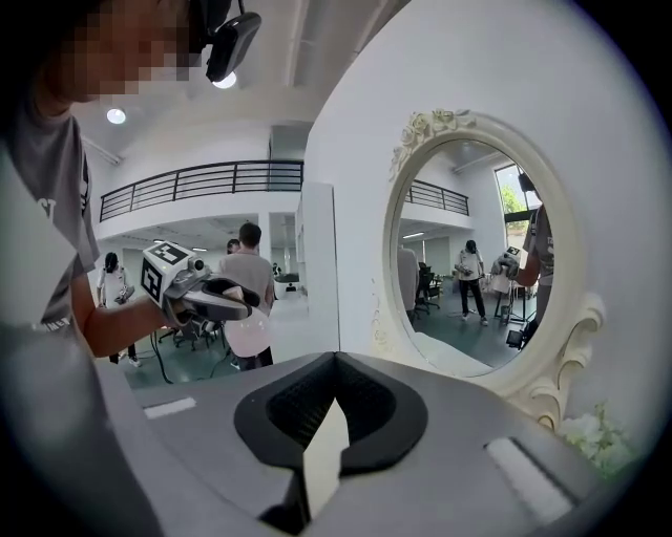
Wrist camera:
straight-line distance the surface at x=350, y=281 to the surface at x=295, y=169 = 10.9 ft.
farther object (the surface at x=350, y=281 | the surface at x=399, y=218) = The surface at x=350, y=281.
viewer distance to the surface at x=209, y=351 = 6.5 ft.
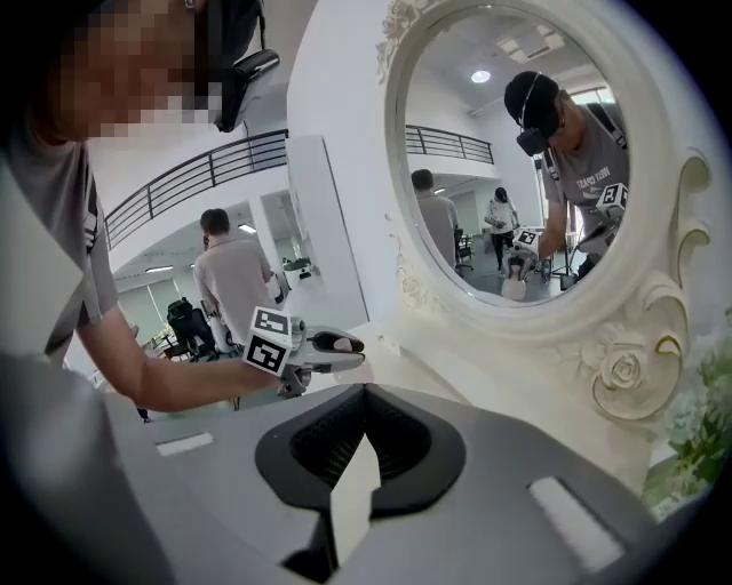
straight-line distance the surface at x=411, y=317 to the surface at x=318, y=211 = 2.9 ft.
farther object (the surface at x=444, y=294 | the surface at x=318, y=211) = The surface at x=318, y=211.
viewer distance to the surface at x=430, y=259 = 1.5 ft.
